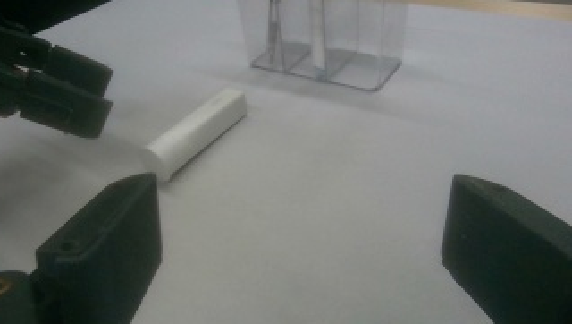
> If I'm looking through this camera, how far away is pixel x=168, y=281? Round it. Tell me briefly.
Pixel x=168, y=281 appears at a camera distance of 0.19 m.
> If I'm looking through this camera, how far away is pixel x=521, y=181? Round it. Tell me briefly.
Pixel x=521, y=181 appears at a camera distance of 0.22 m.
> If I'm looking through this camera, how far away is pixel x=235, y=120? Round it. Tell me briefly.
Pixel x=235, y=120 appears at a camera distance of 0.29 m.
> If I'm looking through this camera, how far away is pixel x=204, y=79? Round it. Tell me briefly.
Pixel x=204, y=79 appears at a camera distance of 0.36 m.
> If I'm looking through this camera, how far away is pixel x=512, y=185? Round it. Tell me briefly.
Pixel x=512, y=185 appears at a camera distance of 0.22 m.
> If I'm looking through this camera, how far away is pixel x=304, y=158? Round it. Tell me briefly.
Pixel x=304, y=158 appears at a camera distance of 0.26 m.
